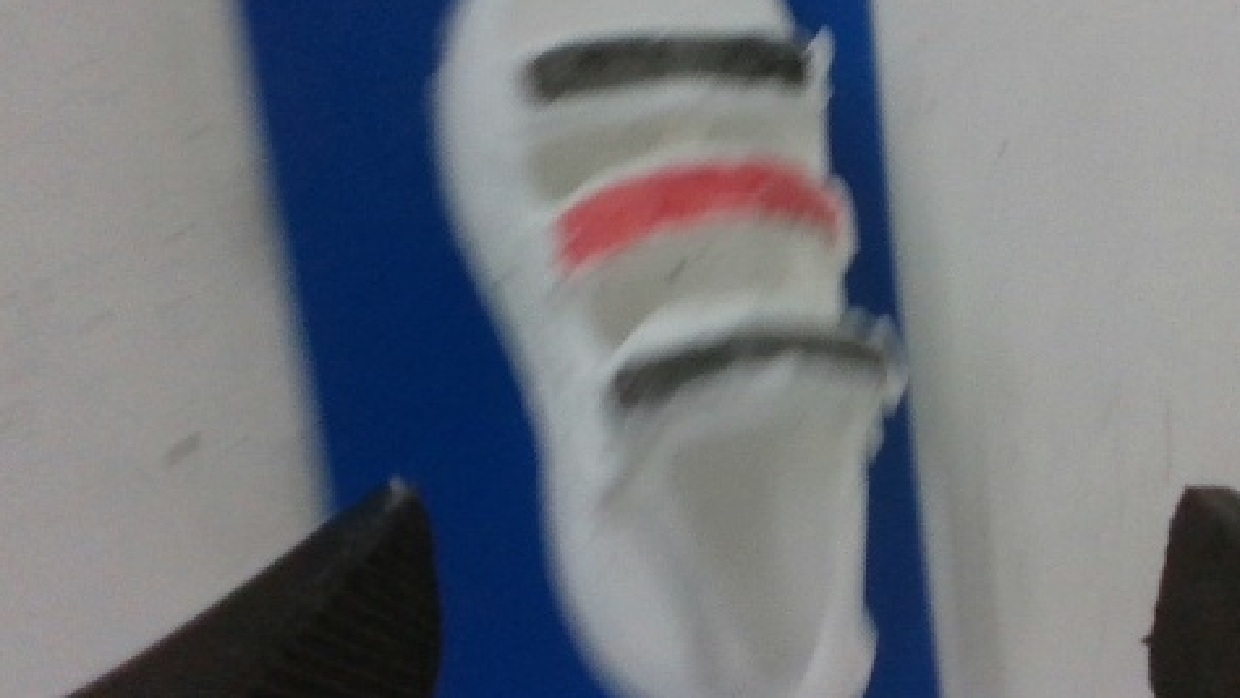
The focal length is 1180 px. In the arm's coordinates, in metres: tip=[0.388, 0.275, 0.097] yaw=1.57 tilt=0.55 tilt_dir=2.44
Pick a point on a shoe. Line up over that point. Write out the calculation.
Shoe: pixel (681, 377)
Spot straight below the gripper: (638, 525)
Gap right in the picture ≈ 0.004 m
Gap up in the picture ≈ 0.021 m
Picture right, in the arm's axes = (cos(yaw), sin(yaw)) = (cos(1.57), sin(1.57)) = (0.001, 1.000)
Picture up, in the arm's axes = (-sin(yaw), cos(yaw)) = (-1.000, 0.001)
Move = gap right × picture right + gap up × picture up = 0.004 × (0.001, 1.000) + 0.021 × (-1.000, 0.001) = (-0.021, 0.004) m
Target = tip + move = (0.388, 0.275) + (-0.021, 0.004) = (0.367, 0.279) m
Length of the move = √((-0.021)² + 0.004²) = 0.021 m
Already lined up (within 0.02 m)? 0.021 ≥ 0.02, so no
